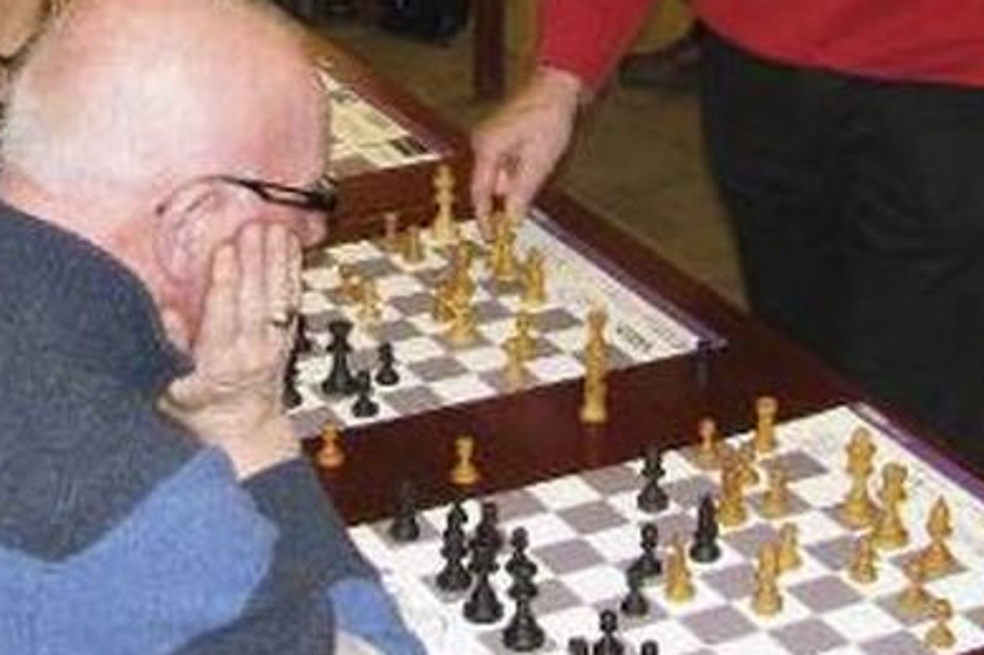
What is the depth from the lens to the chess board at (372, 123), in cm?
340.4
